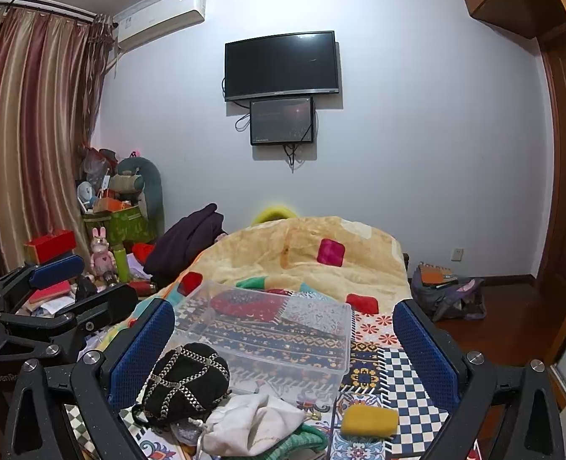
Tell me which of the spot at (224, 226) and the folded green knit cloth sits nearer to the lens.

the folded green knit cloth

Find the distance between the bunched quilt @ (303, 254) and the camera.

32.5 inches

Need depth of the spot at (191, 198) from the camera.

71.1 inches

